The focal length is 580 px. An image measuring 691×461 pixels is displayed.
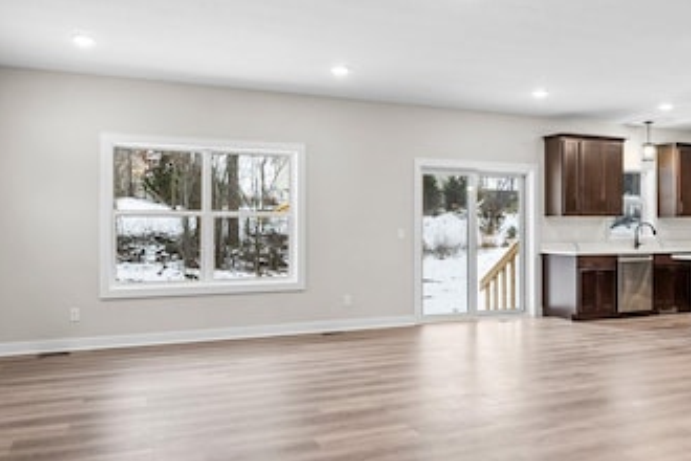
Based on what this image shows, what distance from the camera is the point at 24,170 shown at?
207 inches

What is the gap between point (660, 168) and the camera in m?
8.57

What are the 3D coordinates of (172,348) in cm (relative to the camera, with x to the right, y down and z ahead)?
(-167, 113, 553)

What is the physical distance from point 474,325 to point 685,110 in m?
3.77

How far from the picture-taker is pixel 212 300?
5978mm

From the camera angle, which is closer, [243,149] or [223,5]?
[223,5]

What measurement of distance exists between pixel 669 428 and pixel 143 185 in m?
4.86

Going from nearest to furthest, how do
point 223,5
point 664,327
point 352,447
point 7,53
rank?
point 352,447, point 223,5, point 7,53, point 664,327

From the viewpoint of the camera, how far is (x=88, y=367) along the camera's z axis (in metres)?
4.80

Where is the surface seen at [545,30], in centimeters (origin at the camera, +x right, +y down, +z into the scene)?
(149, -150, 434)

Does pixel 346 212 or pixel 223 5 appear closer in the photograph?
pixel 223 5

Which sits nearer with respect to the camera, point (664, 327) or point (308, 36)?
point (308, 36)

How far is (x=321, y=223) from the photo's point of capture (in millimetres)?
6467

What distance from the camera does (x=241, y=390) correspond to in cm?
417

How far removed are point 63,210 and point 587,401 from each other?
15.5 feet

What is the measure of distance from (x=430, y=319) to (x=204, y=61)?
13.2ft

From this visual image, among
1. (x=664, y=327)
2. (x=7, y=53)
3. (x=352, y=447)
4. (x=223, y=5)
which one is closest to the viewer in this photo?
(x=352, y=447)

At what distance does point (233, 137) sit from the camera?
6.05 m

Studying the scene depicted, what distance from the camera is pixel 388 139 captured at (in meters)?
6.87

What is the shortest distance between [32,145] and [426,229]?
4.45m

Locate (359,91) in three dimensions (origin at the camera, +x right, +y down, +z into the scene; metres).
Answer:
(0.14, -1.51, 6.24)

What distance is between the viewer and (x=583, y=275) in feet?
24.3

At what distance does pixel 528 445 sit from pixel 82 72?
491 centimetres
